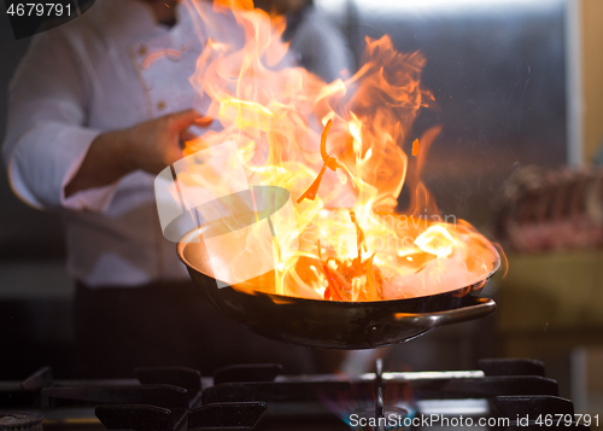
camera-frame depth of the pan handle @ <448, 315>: 76.4 centimeters
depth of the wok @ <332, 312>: 78.0 centimeters
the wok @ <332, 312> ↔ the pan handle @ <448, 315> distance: 12.3 centimeters
